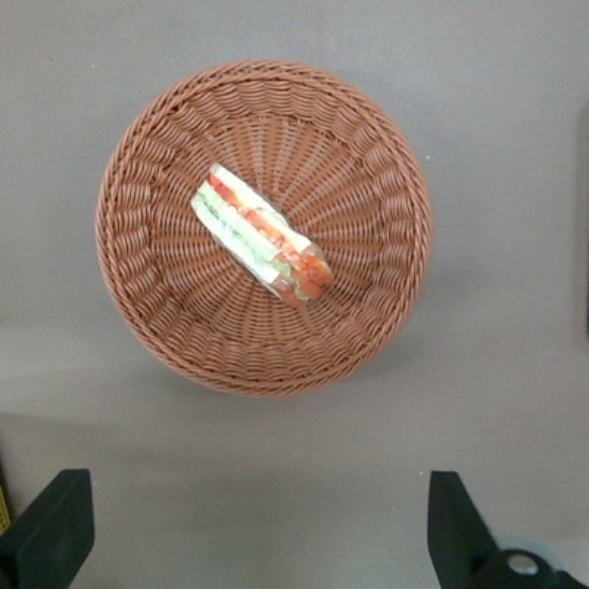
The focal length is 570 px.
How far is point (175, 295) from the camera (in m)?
0.55
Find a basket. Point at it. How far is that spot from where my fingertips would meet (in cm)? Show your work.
Where the fingertips would meet: at (265, 479), depth ~ 16.3 cm
Basket: at (150, 267), depth ~ 54.4 cm
Forward = object depth - fingertip depth = 54.4 - 16.3 = 38.1 cm
Right of the fingertips ~ -13.7 cm
Down from the fingertips ~ -8.0 cm
Distance = sqrt(forward**2 + right**2 + down**2) = sqrt(38.1**2 + (-13.7)**2 + (-8.0)**2) = 41.3 cm
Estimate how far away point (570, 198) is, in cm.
54.5
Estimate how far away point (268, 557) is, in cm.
62.9
